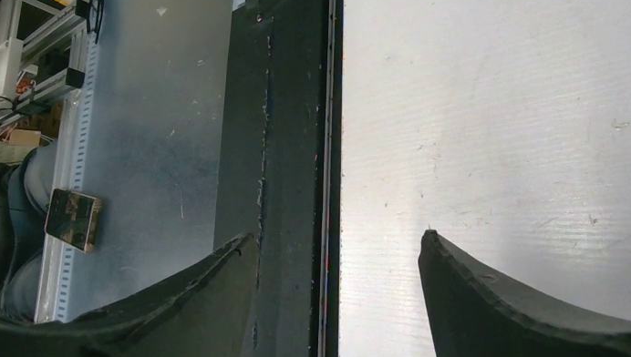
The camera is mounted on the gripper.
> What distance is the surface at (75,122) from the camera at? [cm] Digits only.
68.8
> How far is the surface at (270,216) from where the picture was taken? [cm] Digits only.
36.7
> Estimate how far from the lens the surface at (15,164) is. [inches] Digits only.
39.6
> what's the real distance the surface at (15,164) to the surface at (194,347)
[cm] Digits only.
116.2
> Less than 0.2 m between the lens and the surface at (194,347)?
Yes.
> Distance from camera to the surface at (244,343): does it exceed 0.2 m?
Yes.
